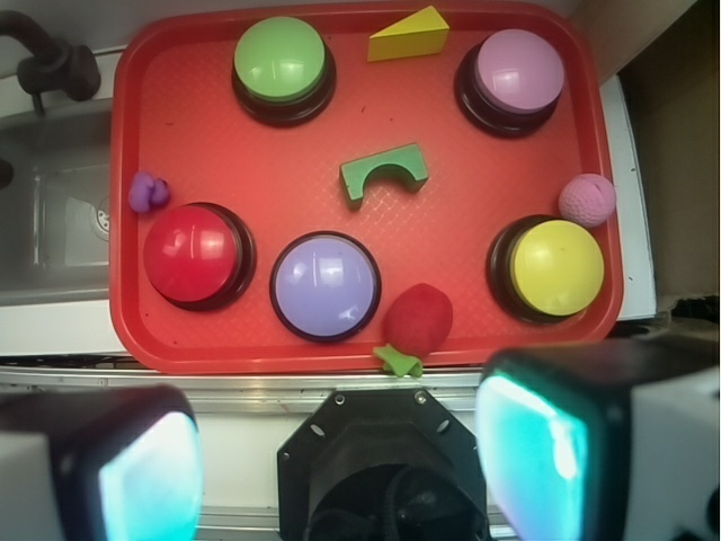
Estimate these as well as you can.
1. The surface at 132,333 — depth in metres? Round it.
0.29 m
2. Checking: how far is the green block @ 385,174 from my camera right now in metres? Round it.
0.29 m
